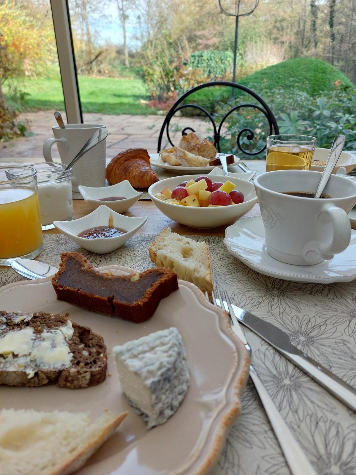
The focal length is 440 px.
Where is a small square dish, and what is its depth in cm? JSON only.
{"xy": [97, 221], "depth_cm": 57.4}
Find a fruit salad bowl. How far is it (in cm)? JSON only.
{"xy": [206, 210], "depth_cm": 54.0}
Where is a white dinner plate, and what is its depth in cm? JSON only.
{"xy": [183, 169], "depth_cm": 78.3}
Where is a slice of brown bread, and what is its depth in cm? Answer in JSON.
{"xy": [112, 288], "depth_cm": 41.7}
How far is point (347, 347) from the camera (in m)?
0.384
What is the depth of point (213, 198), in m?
0.565
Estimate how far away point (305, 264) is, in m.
0.462
